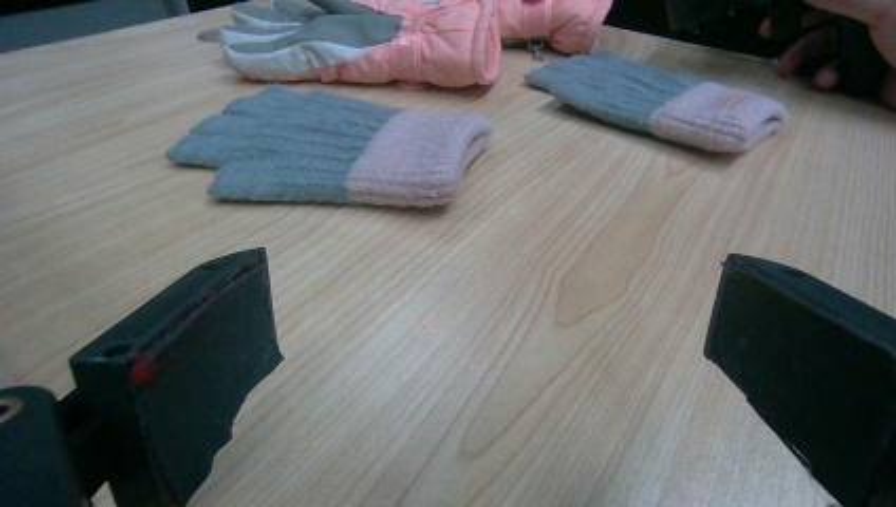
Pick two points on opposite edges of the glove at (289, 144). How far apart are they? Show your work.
Real span ≈ 15.8 cm
Opposite edges: (181, 140), (481, 152)
Span in the image = √((481 − 181)² + (152 − 140)²) = 300 px
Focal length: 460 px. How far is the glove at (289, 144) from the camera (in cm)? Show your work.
Distance from the camera = focal length × real span ÷ span in the image = 460 × 15.8 ÷ 300 = 24.2 cm
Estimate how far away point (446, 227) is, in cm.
20.3
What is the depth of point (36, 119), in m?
0.28
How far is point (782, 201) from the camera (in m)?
0.23
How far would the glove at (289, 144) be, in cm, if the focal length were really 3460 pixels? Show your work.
Distance from the camera = focal length × real span ÷ span in the image = 3460 × 15.8 ÷ 300 = 182.2 cm
